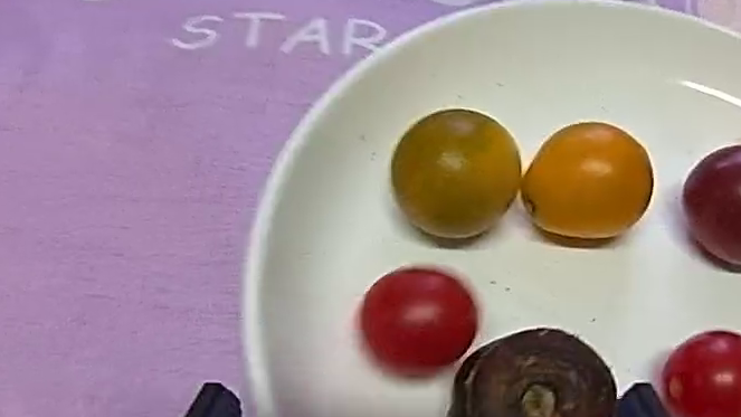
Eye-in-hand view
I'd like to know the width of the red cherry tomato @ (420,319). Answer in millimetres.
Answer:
30 millimetres
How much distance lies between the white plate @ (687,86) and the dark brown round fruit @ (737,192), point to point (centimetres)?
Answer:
7.4 centimetres
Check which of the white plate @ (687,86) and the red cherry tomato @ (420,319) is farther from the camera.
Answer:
the white plate
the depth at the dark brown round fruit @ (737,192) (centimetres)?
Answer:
19.7 centimetres
